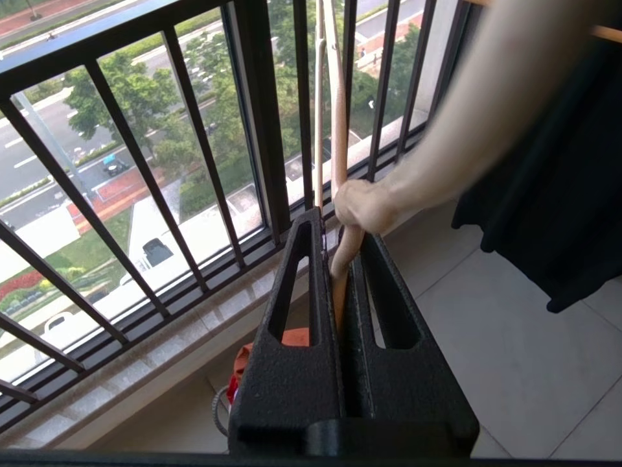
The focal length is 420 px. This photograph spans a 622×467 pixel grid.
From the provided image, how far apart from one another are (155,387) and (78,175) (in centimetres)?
63.6

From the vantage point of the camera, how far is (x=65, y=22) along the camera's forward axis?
55.5 centimetres

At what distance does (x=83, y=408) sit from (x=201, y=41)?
0.846 m

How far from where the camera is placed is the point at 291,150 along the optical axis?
99.4 cm

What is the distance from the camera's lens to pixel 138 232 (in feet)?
2.846

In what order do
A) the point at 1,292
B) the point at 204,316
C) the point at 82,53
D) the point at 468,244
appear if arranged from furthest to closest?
the point at 468,244, the point at 204,316, the point at 1,292, the point at 82,53

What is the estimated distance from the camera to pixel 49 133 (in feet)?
2.012

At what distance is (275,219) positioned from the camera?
1.079 metres

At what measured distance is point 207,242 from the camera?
3.402 ft

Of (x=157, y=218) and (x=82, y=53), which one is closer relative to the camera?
(x=82, y=53)

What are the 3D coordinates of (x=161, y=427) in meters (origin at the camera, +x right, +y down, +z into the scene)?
(-0.408, 0.530, 1.117)

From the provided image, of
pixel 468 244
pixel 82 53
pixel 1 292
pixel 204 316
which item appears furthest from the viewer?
pixel 468 244

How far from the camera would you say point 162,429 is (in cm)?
111.5

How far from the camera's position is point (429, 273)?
140.6 centimetres

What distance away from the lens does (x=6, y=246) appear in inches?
27.55

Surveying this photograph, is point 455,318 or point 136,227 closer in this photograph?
point 136,227

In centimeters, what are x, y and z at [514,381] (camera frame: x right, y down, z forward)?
(60.7, 44.2, 125.7)

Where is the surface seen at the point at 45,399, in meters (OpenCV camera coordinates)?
(-0.599, 0.376, 0.910)

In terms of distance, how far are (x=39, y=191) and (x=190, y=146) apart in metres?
0.269

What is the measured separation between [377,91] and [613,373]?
3.649ft

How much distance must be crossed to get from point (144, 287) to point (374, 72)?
748mm

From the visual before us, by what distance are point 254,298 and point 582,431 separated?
1.010 meters

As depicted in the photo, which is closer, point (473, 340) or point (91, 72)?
point (91, 72)
